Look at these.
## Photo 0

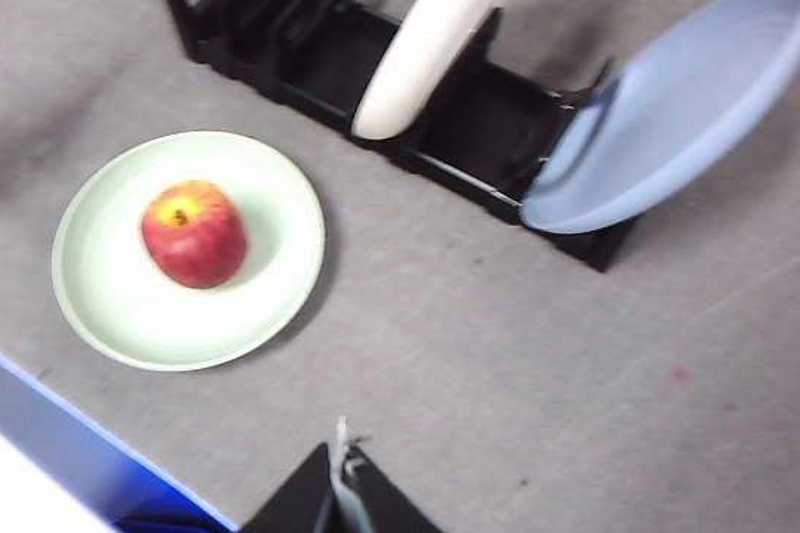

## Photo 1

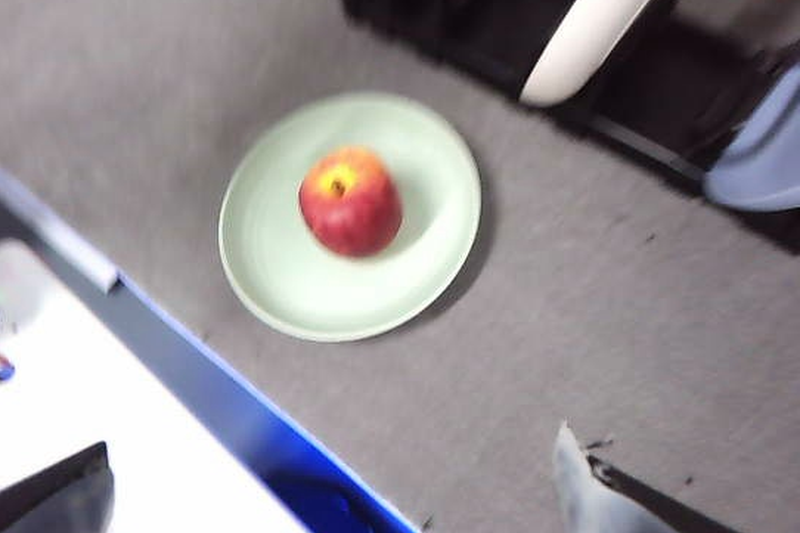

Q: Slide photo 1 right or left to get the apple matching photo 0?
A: left
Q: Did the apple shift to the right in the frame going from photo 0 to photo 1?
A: yes
